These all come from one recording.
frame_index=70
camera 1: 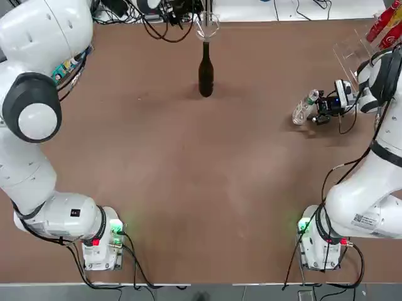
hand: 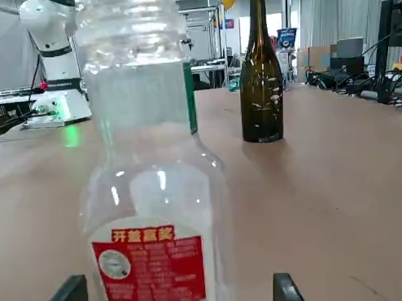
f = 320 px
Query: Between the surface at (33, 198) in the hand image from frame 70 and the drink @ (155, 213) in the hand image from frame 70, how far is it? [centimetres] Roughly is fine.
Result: 43cm
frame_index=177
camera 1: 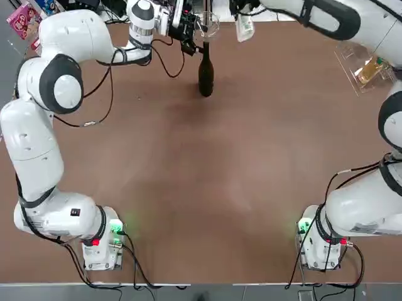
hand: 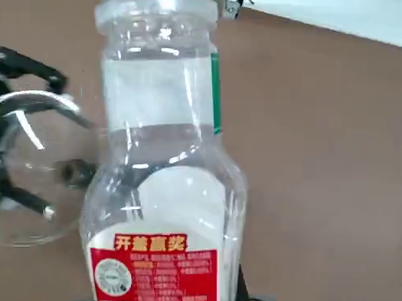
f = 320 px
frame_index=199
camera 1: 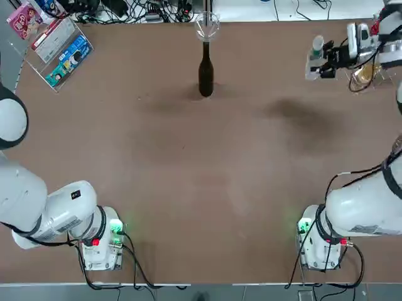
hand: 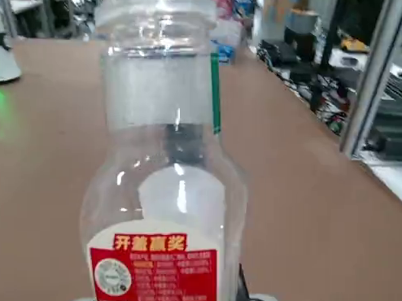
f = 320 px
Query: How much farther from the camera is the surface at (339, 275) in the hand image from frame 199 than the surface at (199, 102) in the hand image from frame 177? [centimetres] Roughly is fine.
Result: 33cm
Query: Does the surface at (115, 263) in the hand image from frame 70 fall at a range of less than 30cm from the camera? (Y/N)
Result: Y
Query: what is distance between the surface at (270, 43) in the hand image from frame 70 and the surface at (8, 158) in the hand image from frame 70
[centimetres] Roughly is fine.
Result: 63cm
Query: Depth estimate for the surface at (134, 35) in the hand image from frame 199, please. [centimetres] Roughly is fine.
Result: 10cm
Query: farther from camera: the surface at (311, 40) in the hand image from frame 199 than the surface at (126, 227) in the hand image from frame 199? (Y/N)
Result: Y
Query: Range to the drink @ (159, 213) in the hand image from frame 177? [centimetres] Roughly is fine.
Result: 10cm
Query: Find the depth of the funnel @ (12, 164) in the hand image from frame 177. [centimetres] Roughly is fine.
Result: 27cm
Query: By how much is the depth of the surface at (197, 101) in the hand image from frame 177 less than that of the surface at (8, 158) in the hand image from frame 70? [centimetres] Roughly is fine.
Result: 61cm
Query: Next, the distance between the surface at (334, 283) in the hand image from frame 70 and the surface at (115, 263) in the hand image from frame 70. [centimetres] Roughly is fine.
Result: 19cm
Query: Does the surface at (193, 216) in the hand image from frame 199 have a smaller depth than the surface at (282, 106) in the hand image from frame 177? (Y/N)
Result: Y
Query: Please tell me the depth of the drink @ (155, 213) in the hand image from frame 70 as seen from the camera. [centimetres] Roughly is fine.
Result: 11cm
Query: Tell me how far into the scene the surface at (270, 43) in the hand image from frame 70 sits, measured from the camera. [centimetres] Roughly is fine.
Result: 62cm
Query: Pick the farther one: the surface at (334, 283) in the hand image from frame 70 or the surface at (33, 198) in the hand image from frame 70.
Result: The surface at (33, 198) in the hand image from frame 70
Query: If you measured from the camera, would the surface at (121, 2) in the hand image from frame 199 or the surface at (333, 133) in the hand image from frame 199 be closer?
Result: The surface at (121, 2) in the hand image from frame 199
